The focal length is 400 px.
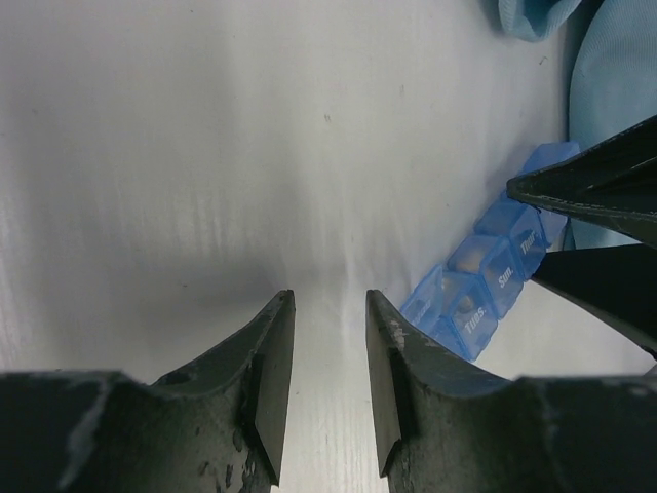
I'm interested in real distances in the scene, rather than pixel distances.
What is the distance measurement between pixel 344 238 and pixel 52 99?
0.347 feet

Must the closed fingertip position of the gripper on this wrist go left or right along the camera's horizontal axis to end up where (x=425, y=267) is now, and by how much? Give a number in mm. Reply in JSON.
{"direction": "right", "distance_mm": 47}

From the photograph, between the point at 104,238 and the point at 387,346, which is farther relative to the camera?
the point at 104,238

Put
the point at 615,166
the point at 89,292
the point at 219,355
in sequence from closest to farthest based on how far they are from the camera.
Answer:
1. the point at 219,355
2. the point at 89,292
3. the point at 615,166

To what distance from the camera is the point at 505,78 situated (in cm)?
21.9

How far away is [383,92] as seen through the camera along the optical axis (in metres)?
0.169

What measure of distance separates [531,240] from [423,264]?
0.065 metres

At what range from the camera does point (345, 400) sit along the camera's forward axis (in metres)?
0.178

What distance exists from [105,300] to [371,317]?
0.257 feet

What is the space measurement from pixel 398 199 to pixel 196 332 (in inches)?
4.02

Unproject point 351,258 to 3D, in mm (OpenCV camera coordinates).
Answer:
(7, 5, 169)

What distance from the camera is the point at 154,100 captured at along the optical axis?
11.7 cm

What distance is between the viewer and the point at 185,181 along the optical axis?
4.94 inches

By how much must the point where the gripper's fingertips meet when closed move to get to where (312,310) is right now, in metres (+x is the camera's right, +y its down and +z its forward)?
(-0.006, 0.007, 0.012)

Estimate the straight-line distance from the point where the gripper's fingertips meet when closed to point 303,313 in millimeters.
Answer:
16

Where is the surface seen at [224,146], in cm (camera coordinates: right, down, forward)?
(-3.6, -3.3, 13.1)

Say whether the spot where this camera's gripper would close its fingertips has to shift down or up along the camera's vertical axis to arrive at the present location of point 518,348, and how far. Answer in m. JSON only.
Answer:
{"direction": "down", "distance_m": 0.049}

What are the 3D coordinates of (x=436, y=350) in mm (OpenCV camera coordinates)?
(23, 23, 90)

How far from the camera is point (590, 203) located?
173 mm

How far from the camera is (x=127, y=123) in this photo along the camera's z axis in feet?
0.373

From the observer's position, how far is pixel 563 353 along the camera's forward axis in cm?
30.8

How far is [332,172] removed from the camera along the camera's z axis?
15.8cm

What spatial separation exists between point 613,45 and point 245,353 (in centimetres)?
27.8

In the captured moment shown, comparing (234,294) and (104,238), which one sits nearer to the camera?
(104,238)

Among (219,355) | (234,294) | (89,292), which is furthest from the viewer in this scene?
(234,294)

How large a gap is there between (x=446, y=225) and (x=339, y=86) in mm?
90

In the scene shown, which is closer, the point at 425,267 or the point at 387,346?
the point at 387,346
